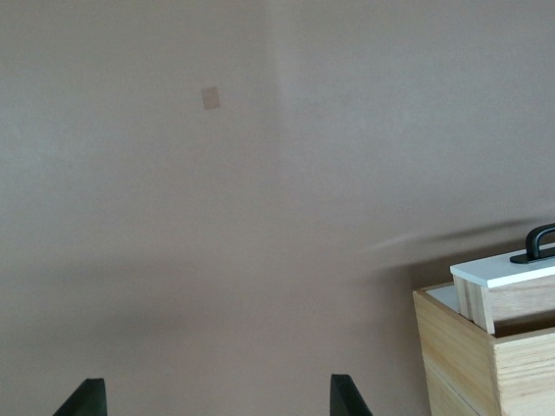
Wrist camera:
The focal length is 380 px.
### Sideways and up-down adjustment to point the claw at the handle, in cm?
33.6 to the right / 2.2 up

